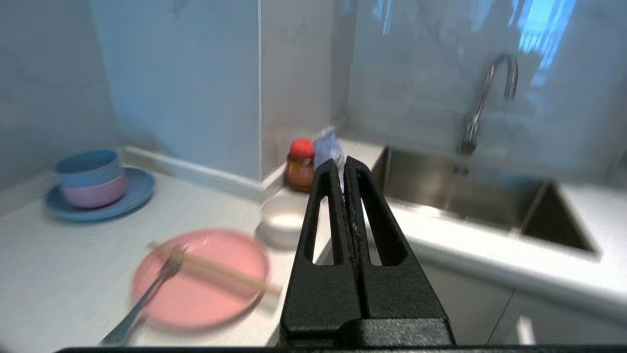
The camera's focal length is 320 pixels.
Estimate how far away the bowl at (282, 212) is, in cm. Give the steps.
Physical span ≈ 10.4 cm
Edges: (275, 246), (286, 194)
Span in the image = √((286 − 275)² + (246 − 194)²) = 53 px
Distance from the camera = focal length × physical span ÷ span in the image = 320 × 10.4 ÷ 53 = 62.8 cm
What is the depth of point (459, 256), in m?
0.62
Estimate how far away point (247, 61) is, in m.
0.59
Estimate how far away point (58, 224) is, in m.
0.62
